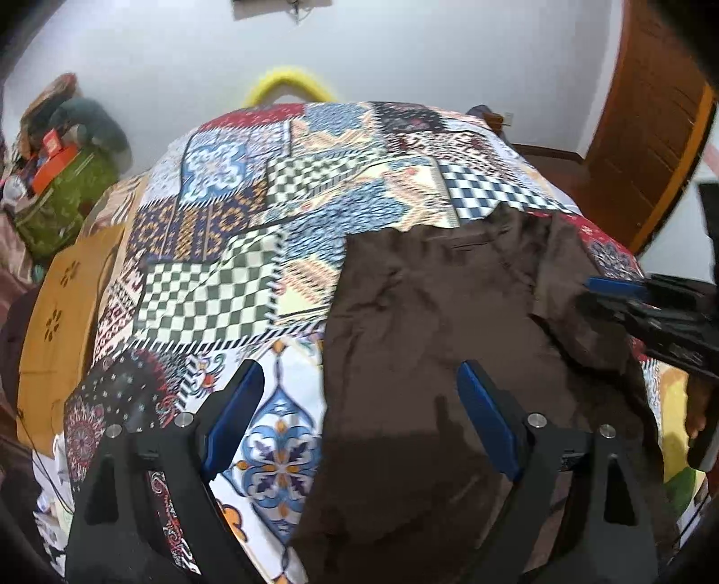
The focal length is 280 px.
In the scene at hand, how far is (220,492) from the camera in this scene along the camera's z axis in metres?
0.142

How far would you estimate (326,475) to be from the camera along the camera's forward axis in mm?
131

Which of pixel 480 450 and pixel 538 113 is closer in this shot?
pixel 480 450

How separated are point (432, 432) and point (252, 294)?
189 mm

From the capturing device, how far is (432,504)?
115 mm

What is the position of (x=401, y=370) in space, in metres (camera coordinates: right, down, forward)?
(0.026, 0.051, 0.167)

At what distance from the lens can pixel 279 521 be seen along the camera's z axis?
0.424 feet

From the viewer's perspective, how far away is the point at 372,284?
7.22 inches

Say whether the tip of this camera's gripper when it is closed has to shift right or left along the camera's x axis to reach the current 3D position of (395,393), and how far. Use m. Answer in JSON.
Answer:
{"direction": "right", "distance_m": 0.021}

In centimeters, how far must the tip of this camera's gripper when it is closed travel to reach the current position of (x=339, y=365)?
4.4

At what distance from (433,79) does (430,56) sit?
133 mm

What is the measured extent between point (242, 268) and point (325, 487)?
204 millimetres

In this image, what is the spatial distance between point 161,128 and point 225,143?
3.271ft

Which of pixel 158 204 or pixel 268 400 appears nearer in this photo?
pixel 268 400

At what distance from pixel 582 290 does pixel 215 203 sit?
1.607ft

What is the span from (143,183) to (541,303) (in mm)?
687

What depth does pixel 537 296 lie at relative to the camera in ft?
0.640

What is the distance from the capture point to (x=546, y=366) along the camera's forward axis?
0.165 metres

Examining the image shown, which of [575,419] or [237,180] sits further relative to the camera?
[237,180]

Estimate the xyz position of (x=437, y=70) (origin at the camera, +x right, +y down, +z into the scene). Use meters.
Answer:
(0.377, -1.085, 1.008)

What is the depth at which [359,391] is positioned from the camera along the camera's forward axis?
0.530 ft

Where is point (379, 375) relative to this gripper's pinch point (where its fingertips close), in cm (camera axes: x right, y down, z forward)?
(1.2, 1.8, 3.6)

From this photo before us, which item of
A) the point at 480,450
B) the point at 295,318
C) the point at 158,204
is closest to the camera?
the point at 480,450

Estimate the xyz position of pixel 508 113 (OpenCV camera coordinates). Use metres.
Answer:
(0.890, -1.066, 1.243)

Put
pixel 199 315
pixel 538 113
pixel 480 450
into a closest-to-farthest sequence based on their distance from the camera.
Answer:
pixel 480 450
pixel 199 315
pixel 538 113

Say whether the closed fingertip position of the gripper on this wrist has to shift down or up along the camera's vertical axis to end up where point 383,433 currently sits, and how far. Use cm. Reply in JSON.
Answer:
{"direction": "down", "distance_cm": 4.9}

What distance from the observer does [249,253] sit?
0.820ft
